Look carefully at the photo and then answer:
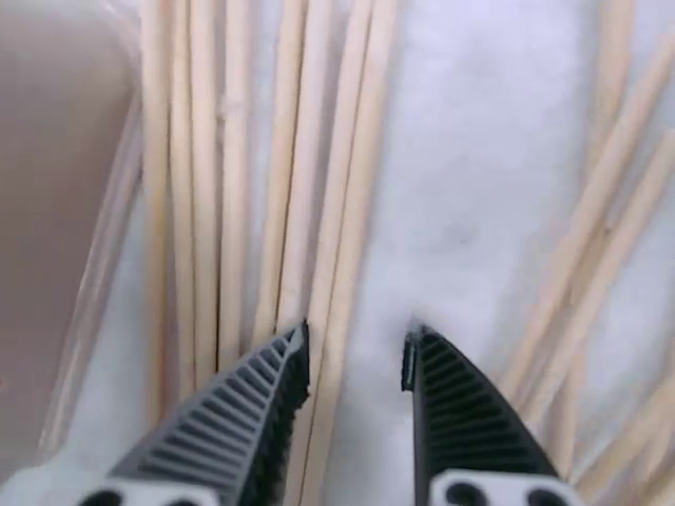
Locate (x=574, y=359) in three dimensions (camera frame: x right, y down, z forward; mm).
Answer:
(60, 27, 120)

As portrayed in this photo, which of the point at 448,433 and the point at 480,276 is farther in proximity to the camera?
the point at 480,276

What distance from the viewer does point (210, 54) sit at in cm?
10.7

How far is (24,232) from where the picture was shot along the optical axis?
0.324 feet

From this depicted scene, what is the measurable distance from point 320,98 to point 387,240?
3.8 cm

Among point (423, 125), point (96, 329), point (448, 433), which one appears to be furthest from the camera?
point (96, 329)

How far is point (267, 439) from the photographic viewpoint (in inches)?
3.64

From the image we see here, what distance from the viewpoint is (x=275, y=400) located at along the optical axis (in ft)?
0.332

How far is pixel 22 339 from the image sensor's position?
11.4cm

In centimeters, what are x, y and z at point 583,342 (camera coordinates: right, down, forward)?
(6.1, 2.2, 11.9)

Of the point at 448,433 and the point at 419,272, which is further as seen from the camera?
the point at 419,272

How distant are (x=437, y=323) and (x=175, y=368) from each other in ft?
0.248

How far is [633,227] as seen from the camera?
0.109 m

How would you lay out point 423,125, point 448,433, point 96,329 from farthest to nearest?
point 96,329, point 423,125, point 448,433

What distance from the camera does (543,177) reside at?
0.111m

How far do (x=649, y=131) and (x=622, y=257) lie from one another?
29 mm

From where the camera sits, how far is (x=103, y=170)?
114mm

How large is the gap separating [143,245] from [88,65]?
0.047 meters

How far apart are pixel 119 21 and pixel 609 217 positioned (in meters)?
0.120

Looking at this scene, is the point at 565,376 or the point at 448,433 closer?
the point at 448,433

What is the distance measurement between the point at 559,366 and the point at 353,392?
0.177ft

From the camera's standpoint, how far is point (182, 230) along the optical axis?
121 mm

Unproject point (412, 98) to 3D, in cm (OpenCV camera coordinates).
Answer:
(1.7, -3.6, 11.0)
